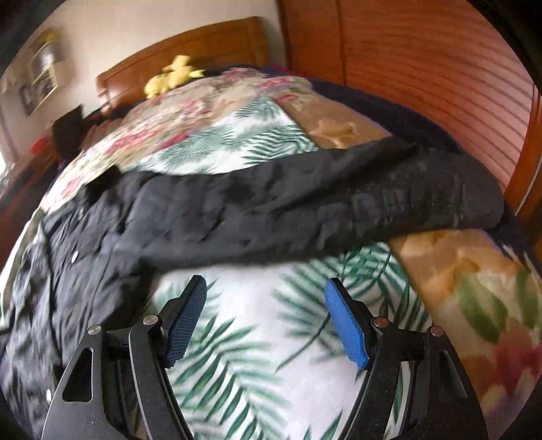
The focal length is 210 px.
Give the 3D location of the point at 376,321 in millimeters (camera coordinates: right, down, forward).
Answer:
(45, 40, 70)

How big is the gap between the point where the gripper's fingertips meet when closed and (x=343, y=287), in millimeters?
50

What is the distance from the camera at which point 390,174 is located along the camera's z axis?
0.514 ft

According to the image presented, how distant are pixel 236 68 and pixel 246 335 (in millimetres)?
1541

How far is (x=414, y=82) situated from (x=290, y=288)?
49.9 cm

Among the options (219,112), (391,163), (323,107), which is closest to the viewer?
(391,163)

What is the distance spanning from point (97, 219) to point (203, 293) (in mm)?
316

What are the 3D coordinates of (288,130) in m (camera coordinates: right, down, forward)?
(0.034, -0.138, 0.284)

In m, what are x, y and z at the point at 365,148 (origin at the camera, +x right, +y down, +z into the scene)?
(0.099, -0.075, 0.180)

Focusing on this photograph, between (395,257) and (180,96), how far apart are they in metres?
1.33

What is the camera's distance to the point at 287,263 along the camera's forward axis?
6.44 inches

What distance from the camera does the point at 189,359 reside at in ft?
0.44

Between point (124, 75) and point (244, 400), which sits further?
point (124, 75)

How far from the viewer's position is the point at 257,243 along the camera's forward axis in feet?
0.52

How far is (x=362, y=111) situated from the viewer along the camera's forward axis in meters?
0.29

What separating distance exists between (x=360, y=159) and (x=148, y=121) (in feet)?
3.59

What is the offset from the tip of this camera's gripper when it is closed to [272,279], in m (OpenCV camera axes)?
(0.004, 0.007, 0.030)

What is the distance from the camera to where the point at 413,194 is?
13.8 centimetres

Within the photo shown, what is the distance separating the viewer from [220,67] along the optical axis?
1.21 m

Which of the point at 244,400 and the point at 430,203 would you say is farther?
the point at 430,203

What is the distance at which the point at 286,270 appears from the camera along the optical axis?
160 millimetres

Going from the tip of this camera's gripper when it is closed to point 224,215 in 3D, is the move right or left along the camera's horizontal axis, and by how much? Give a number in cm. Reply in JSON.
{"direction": "left", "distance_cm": 3.8}

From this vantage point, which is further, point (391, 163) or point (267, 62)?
point (267, 62)

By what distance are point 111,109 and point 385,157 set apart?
1.97m

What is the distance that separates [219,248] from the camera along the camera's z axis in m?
0.17

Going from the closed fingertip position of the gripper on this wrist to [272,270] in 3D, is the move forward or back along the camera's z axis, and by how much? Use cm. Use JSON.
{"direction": "forward", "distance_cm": 3.5}

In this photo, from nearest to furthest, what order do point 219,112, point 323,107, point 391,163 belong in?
1. point 391,163
2. point 323,107
3. point 219,112
